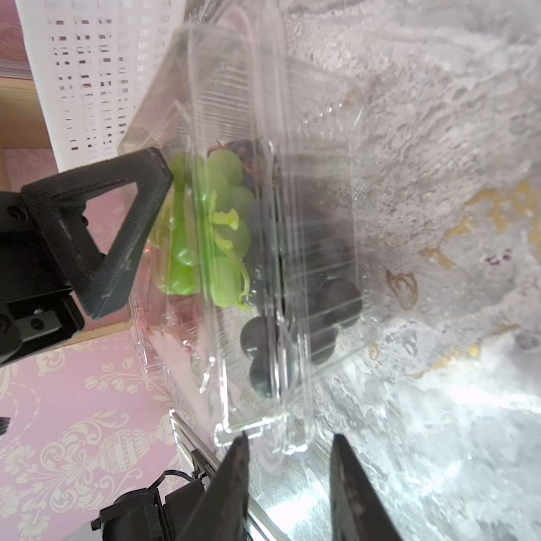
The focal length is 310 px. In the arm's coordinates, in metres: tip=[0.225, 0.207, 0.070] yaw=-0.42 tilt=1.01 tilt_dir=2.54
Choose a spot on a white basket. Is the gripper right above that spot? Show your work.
White basket: pixel (96, 43)
Going straight down, the gripper lands at: (415, 383)
Error right in the picture: about -0.215 m
Error up in the picture: about 0.151 m
Picture right, in the arm's axes = (cos(yaw), sin(yaw)) = (cos(-0.42), sin(-0.42)) = (0.913, -0.408)
Picture up, in the arm's axes = (-sin(yaw), cos(yaw)) = (0.408, 0.913)
Move = error right * picture right + error up * picture up = -0.215 * (0.913, -0.408) + 0.151 * (0.408, 0.913) = (-0.135, 0.226) m
New position = tip + move = (0.225, 0.207) + (-0.135, 0.226) = (0.090, 0.433) m
Distance to move = sqrt((-0.135)^2 + 0.226^2) = 0.263 m
Lined up (within 0.02 m)? 0.263 >= 0.02, so no
